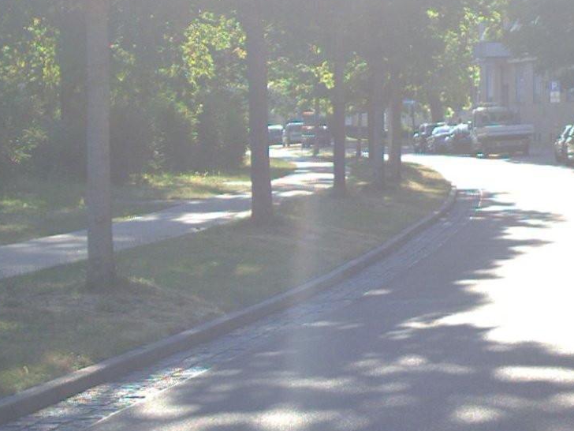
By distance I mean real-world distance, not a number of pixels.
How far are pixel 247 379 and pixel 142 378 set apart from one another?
0.83 metres

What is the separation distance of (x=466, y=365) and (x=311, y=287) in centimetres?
864

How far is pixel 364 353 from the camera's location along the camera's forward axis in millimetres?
18733

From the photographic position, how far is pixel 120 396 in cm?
1635

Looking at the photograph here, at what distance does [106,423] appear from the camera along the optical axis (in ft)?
48.1

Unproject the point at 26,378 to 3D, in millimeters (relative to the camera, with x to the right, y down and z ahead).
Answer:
(-1565, 970, 16293)

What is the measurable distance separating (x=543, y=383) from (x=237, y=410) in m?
1.93

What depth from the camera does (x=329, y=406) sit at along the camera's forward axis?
1487 centimetres

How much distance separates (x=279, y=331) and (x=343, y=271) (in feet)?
21.7

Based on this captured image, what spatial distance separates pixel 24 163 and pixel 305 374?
29493mm

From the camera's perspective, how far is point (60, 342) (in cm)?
1885

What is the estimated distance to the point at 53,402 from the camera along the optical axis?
15.1m

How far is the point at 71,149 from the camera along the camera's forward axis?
176 ft

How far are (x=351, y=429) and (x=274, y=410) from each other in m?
1.18

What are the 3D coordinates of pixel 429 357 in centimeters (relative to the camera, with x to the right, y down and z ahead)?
(95, 93, 1796)

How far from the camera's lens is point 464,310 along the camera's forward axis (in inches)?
900

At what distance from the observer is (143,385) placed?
16922mm

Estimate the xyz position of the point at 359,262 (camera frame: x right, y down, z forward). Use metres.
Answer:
(0.78, 0.51, 29.49)
